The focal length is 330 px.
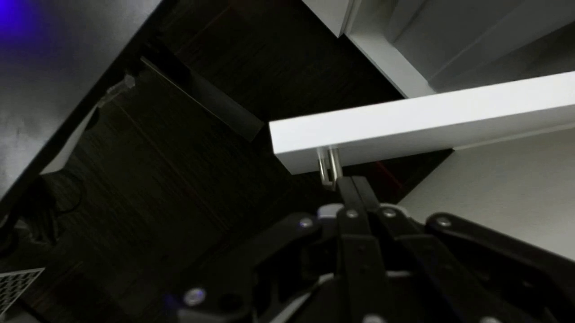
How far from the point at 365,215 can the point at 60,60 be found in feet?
0.75

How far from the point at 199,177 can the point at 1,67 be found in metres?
0.78

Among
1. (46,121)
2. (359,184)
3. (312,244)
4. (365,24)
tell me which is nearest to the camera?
(312,244)

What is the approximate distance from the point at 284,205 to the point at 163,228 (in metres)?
0.36

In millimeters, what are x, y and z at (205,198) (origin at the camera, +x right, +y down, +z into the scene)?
(-254, 106, 991)

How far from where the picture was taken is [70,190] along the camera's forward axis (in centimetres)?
97.0

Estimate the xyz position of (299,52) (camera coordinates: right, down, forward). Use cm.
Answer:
(3.4, -35.6, 106.1)

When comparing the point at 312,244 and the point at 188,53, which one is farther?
the point at 188,53

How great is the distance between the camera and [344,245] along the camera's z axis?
100 mm

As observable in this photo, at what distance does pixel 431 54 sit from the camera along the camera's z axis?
32.70 inches

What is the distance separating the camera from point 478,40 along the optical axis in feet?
2.14

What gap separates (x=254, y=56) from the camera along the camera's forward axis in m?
1.06

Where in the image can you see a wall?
(503, 188)

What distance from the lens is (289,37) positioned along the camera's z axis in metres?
1.06

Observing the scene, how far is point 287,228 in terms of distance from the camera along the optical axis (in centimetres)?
11.6

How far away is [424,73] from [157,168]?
0.82m

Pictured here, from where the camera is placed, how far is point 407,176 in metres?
1.03

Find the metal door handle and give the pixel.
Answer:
(330, 168)

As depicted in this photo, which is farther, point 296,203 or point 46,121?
point 296,203
